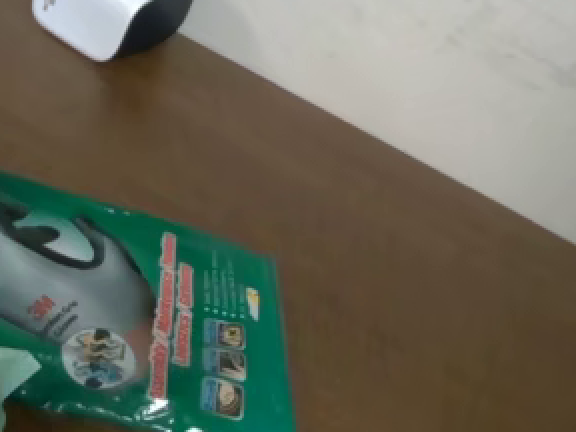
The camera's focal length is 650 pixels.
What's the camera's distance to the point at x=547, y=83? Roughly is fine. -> The depth of the point at x=547, y=83 is 58 centimetres.
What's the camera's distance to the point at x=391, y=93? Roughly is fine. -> The depth of the point at x=391, y=93 is 62 centimetres.
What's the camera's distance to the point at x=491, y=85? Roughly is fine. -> The depth of the point at x=491, y=85 is 59 centimetres.
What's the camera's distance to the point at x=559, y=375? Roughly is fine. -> The depth of the point at x=559, y=375 is 45 centimetres.
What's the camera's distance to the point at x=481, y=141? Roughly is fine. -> The depth of the point at x=481, y=141 is 62 centimetres.
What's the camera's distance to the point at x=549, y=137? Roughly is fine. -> The depth of the point at x=549, y=137 is 60 centimetres.
